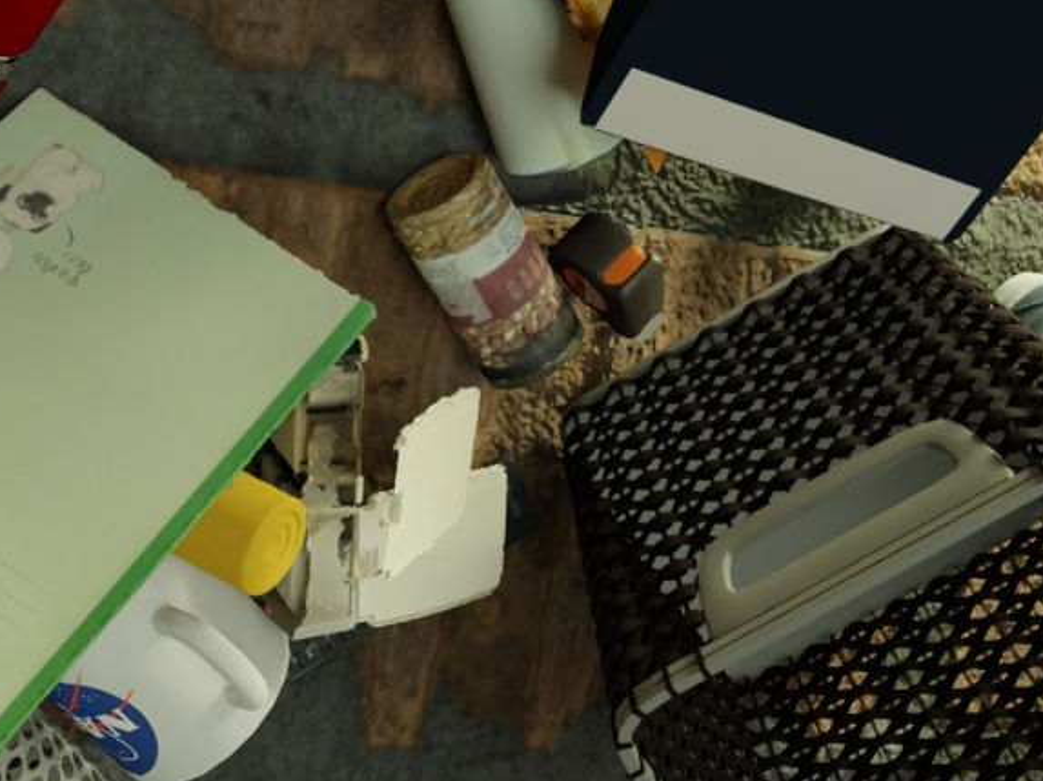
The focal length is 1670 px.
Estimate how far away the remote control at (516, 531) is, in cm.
83.5
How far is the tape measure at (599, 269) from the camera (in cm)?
83.8
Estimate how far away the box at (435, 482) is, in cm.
72.8
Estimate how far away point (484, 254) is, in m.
0.777
